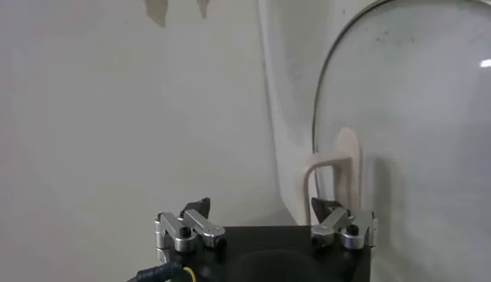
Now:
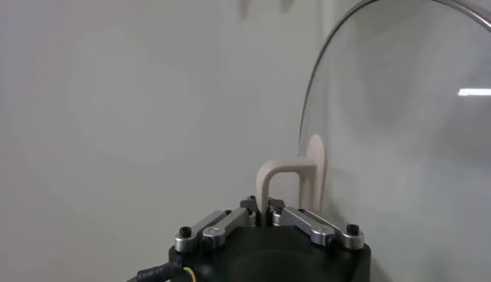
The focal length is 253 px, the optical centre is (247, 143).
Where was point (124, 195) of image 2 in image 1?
[70, 214]
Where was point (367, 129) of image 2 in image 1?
[298, 127]
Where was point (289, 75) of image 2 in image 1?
[232, 79]
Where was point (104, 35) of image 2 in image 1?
[34, 47]
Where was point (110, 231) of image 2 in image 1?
[56, 255]
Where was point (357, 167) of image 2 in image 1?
[296, 164]
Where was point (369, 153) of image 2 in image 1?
[302, 150]
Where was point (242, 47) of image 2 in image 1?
[183, 54]
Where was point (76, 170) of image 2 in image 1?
[11, 193]
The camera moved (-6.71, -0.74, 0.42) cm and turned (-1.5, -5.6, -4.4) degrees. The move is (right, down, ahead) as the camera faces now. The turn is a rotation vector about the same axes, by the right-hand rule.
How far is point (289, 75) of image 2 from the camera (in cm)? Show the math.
Match in image 1: (232, 79)
Lens distortion: small
With the camera's turn undone = (232, 79) rotated by (1.5, 5.6, 4.4) degrees = (262, 72)
Disparity in x = 262 - 289 = -27 px
Pixels from centre = 262 - 247 = 15 px
Depth = (focal length * move right - pixels from centre * move ahead) / disparity = (253 * (-6.71) - 15 * 0.42) / (-27) = (-1697.63 - 6.3) / (-27) = -1703.93 / (-27) = 63.1 cm
